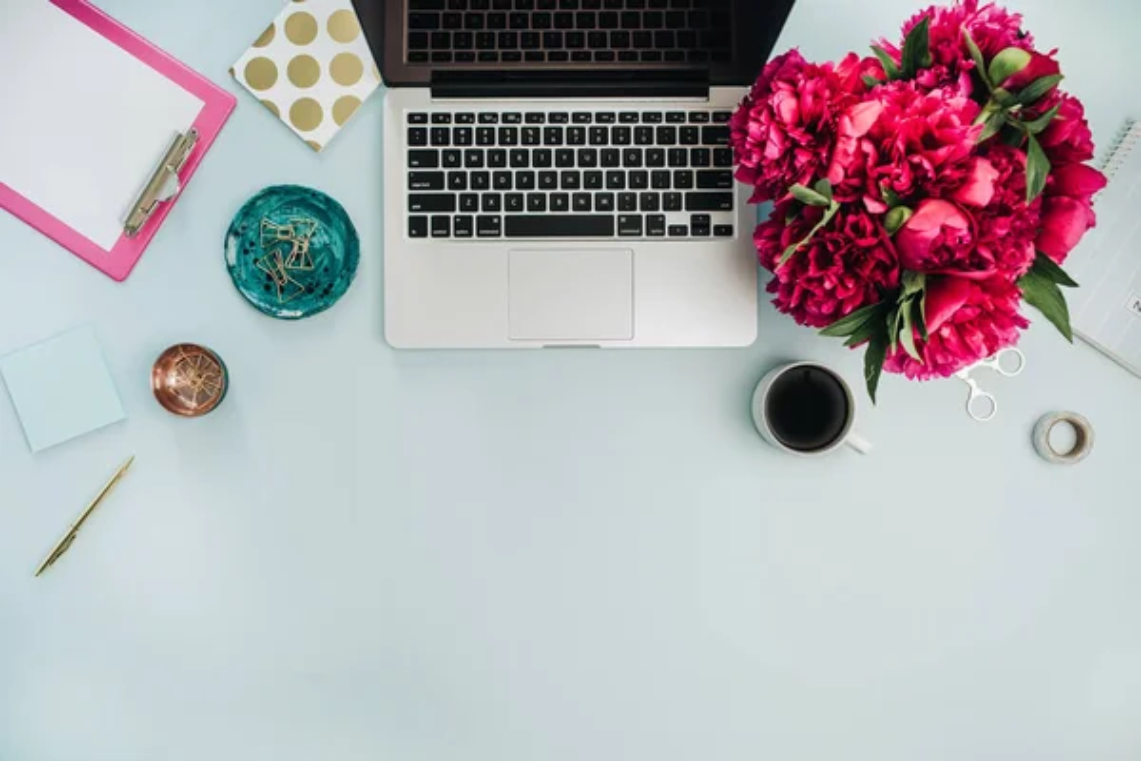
Q: What depth does the camera see the laptop keyboard at (569, 175) at?
(1) 91.5cm
(2) 191.6cm
A: (1) 91.5cm
Q: Estimate the distance from the camera to the keyboard key at (560, 227).
(1) 145.1cm
(2) 229.9cm
(3) 91.5cm
A: (3) 91.5cm
Q: Could you tell me how far apart the keyboard key at (560, 227) and the laptop keyboard at (569, 175) really are?
(1) 16.0cm
(2) 2.3cm
(3) 4.4cm
(4) 8.4cm
A: (3) 4.4cm
Q: Looking at this photo, what's the depth of point (885, 613)?
(1) 34.3cm
(2) 94.7cm
(3) 48.1cm
(4) 67.5cm
A: (2) 94.7cm
Q: how far is the gold pen at (82, 518) from the teal glass dish at (291, 252) in real life
(1) 13.6cm
(2) 29.1cm
(3) 9.3cm
(4) 19.9cm
A: (2) 29.1cm
Q: Depth of the metal clipboard clip at (162, 181) from the viewer?
(1) 10.4cm
(2) 21.5cm
(3) 92.3cm
(4) 44.5cm
A: (3) 92.3cm
Q: How far does the teal glass dish at (291, 252) lie from the point of view of this shot?
(1) 42.6cm
(2) 93.3cm
A: (2) 93.3cm
Q: Along the viewing direction, how far away is the white coffee cup at (837, 425)?
(1) 89.8cm
(2) 54.5cm
(3) 33.1cm
A: (1) 89.8cm
